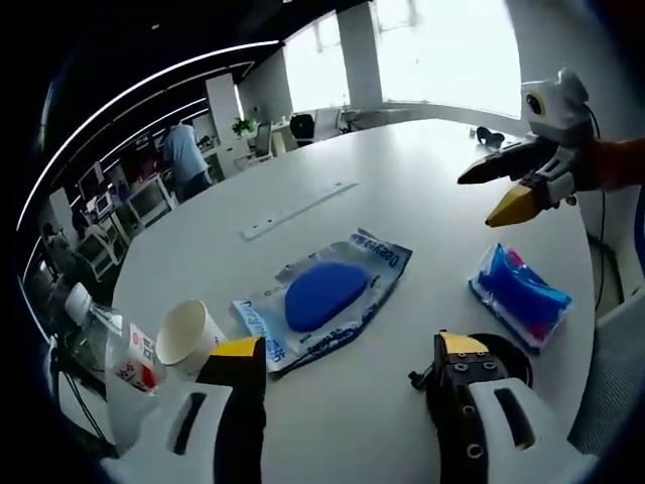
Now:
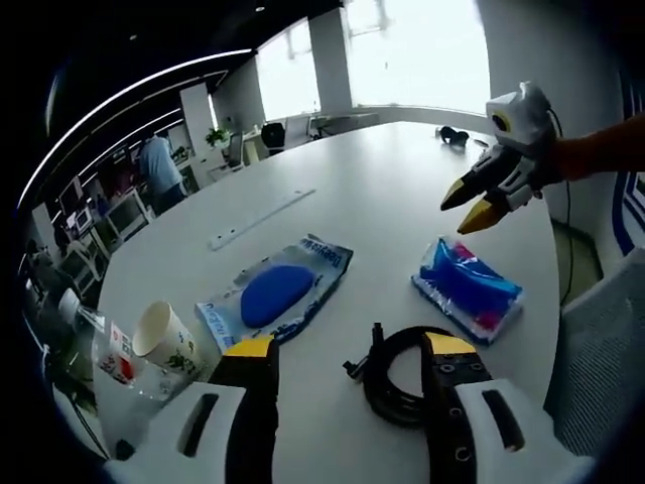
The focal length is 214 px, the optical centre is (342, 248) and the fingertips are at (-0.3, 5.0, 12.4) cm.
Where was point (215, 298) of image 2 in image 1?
[253, 296]
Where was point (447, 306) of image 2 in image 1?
[503, 314]
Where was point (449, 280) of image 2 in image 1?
[506, 287]
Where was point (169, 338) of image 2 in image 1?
[204, 344]
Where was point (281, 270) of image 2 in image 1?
[332, 268]
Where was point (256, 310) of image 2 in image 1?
[304, 311]
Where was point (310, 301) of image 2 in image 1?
[368, 304]
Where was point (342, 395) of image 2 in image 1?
[401, 405]
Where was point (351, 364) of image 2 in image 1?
[416, 374]
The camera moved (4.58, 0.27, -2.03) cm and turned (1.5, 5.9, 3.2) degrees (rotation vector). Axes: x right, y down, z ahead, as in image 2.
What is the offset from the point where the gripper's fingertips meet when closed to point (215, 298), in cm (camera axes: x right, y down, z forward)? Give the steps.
Match in image 1: (253, 296)
Lens distortion: too large to triangulate
Depth by eye: about 25.7 cm
Right of the camera: about -18.0 cm
Down from the camera: about 7.2 cm
From the fingertips = (right, down, depth) - fingertips = (-18.0, 7.2, 25.7) - (-0.3, 5.0, 12.4) = (-17.7, 2.2, 13.3) cm
If I closed now, would that point be between the fingertips? no
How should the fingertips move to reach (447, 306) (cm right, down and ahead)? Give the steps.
Match in image 1: (503, 314)
Lens distortion: too large to triangulate
Depth by eye: about 22.1 cm
Right of the camera: about 12.2 cm
Down from the camera: about 6.8 cm
From the fingertips = (right, down, depth) - fingertips = (12.2, 6.8, 22.1) - (-0.3, 5.0, 12.4) = (12.5, 1.8, 9.7) cm
If I closed now, would that point be between the fingertips? no
